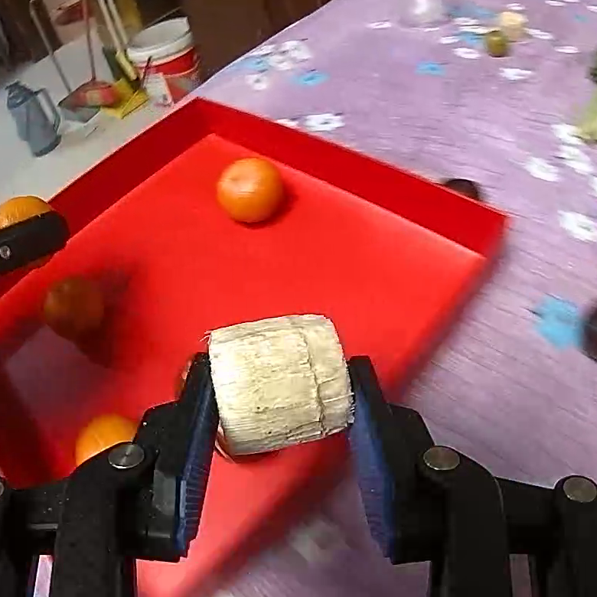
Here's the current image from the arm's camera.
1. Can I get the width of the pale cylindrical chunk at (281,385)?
3.1 cm
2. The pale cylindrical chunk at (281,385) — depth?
10.1 cm
